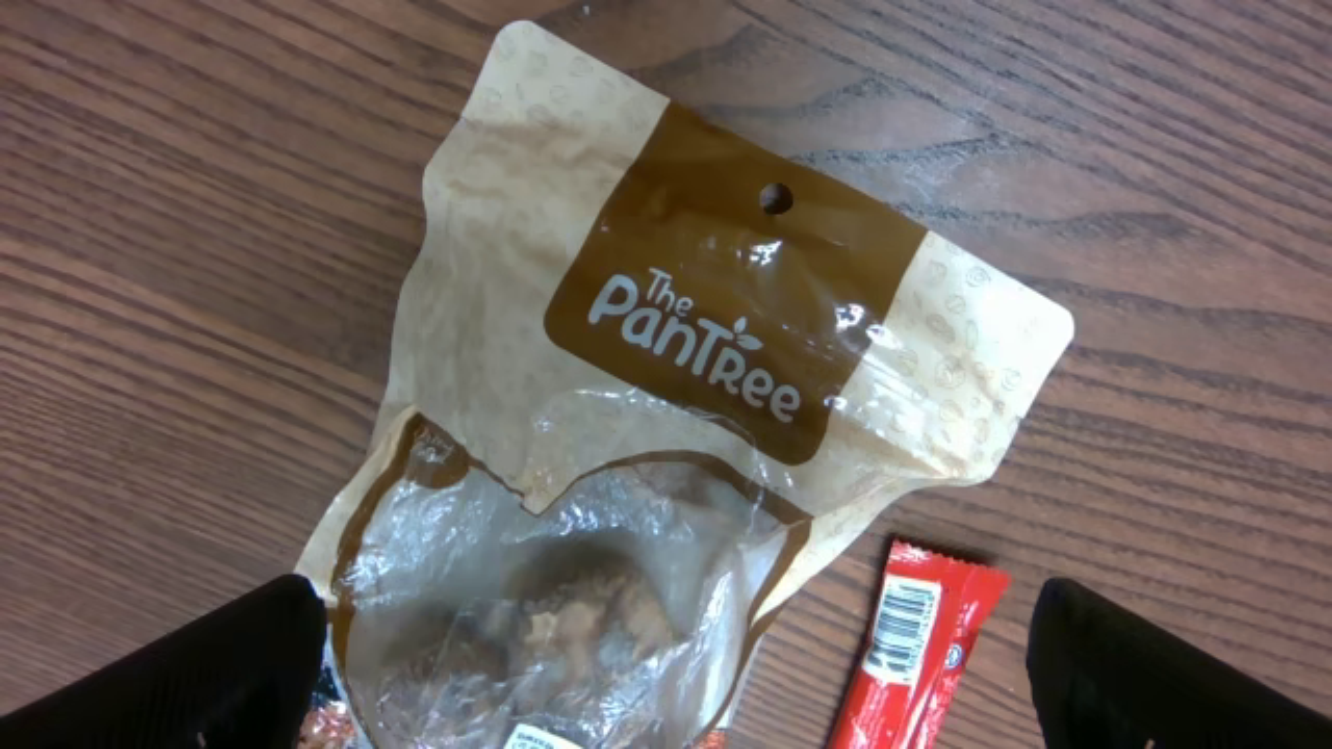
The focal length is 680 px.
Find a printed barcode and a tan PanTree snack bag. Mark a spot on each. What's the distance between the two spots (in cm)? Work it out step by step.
Printed barcode: pixel (908, 602), depth ≈ 18.9 cm
Tan PanTree snack bag: pixel (710, 356), depth ≈ 15.4 cm
Offset across the image ≈ 8.9 cm
Depth offset = 18.9 - 15.4 = 3.5 cm
Straight-line distance = √(offset across the image² + depth offset²) = √(8.9² + 3.5²) = 9.6 cm
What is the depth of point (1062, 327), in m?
0.161
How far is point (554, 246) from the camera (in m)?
0.155
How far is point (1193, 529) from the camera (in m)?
0.189
